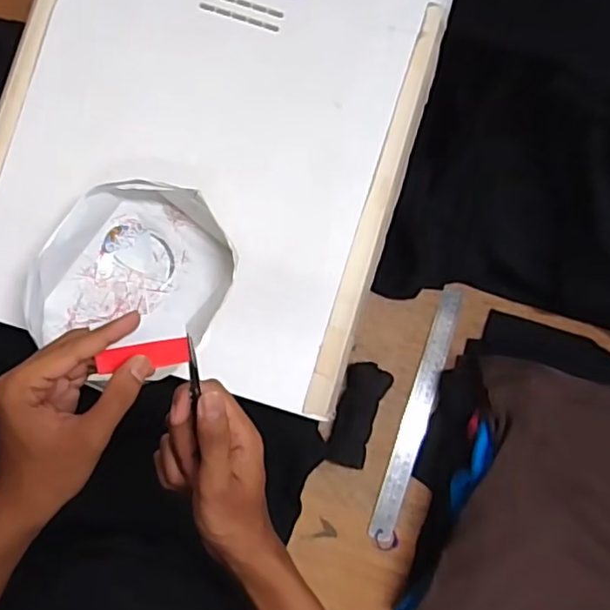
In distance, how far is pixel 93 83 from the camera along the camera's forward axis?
21.83 inches

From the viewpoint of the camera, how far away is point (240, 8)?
60.2 cm

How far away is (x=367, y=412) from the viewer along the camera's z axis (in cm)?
72.5

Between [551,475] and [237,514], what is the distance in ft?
1.46

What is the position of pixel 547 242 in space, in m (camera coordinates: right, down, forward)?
(0.248, -0.063, 0.703)

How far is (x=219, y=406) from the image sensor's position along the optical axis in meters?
0.38

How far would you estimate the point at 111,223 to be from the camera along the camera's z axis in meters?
0.53

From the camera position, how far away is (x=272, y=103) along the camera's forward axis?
0.59 metres

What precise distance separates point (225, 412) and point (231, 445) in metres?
0.02

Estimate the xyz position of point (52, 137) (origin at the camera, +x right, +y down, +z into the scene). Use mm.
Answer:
(-247, -164, 537)

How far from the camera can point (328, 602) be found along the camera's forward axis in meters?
0.69

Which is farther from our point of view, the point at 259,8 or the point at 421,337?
the point at 421,337

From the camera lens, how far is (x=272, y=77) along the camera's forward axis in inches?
23.56

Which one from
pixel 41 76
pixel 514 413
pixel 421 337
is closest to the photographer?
pixel 41 76

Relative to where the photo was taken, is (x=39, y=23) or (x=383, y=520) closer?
(x=39, y=23)

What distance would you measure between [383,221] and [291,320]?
5.38 inches

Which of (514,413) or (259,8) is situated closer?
(259,8)

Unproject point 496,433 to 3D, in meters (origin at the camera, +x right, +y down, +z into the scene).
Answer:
(0.202, 0.146, 0.694)

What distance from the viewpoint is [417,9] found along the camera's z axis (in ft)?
2.10

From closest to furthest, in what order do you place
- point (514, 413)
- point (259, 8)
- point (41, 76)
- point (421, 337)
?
point (41, 76) → point (259, 8) → point (514, 413) → point (421, 337)

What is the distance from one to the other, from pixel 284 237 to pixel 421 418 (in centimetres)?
32.1

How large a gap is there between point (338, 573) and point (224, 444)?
414mm

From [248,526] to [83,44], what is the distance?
0.48m
